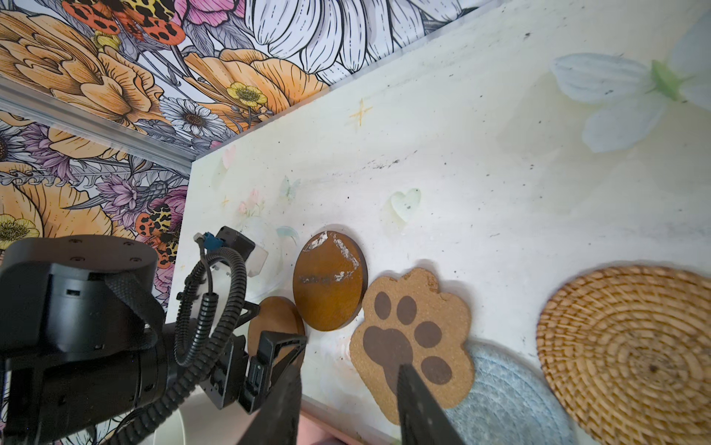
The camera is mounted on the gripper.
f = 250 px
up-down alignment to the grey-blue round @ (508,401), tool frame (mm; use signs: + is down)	95
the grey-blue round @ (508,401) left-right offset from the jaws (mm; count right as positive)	115
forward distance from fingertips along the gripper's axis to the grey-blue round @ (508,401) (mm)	50
